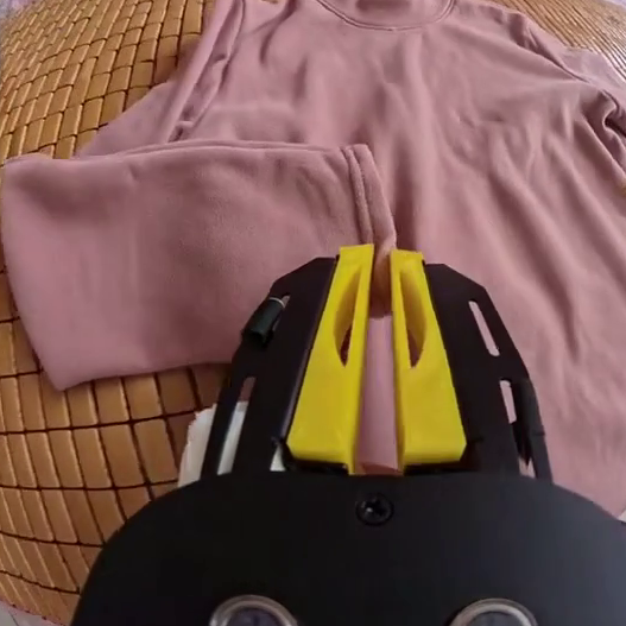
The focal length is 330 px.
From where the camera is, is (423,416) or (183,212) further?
(183,212)

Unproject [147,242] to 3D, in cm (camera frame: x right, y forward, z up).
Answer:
(-9.9, 18.6, 3.7)

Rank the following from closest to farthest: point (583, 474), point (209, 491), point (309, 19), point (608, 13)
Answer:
1. point (209, 491)
2. point (583, 474)
3. point (309, 19)
4. point (608, 13)

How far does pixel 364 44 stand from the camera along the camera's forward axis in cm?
25.0

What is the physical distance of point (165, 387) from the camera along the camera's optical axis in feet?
0.648

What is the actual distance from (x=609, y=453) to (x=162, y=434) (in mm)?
307

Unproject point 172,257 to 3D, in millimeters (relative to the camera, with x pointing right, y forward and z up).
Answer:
(-82, 186, 29)

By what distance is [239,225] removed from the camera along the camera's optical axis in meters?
0.178

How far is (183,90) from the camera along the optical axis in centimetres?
22.0

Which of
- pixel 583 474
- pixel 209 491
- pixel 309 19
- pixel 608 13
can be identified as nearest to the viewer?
pixel 209 491

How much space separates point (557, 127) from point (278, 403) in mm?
344

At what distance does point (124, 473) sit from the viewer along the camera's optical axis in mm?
184

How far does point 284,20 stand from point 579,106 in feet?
1.063

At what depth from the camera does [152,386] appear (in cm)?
19.7

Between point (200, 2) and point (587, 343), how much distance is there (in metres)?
0.534

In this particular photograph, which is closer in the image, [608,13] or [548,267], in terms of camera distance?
[548,267]

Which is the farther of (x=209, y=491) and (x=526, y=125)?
(x=526, y=125)

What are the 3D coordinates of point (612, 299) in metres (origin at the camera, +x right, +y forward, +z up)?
(0.237, 0.199, -0.001)

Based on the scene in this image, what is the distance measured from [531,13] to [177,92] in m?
0.549

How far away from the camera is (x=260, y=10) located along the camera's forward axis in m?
0.242

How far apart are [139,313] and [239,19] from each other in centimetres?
27.0

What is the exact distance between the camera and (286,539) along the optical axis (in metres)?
0.051

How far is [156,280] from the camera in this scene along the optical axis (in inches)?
7.38
